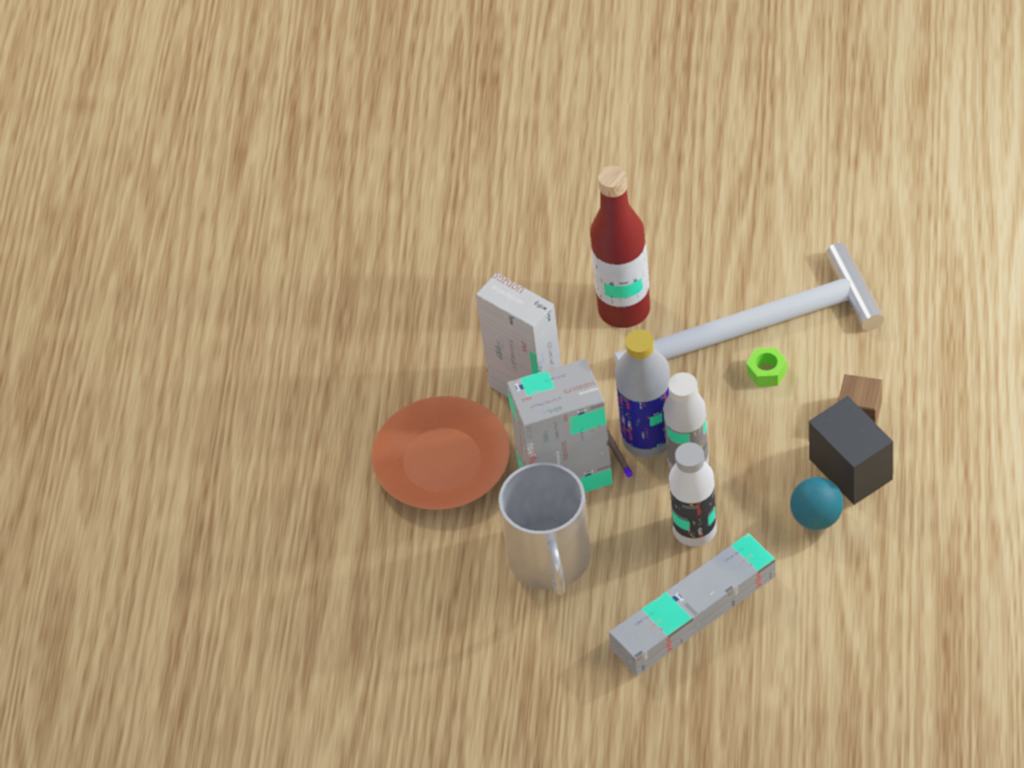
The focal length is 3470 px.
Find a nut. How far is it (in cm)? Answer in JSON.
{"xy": [766, 358], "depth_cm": 384.1}
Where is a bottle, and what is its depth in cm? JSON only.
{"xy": [642, 395], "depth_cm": 369.4}
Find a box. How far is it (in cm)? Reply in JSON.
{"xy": [516, 332], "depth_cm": 372.9}
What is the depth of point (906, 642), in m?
3.620
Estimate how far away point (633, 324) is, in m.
3.891
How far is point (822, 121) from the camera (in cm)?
404.9
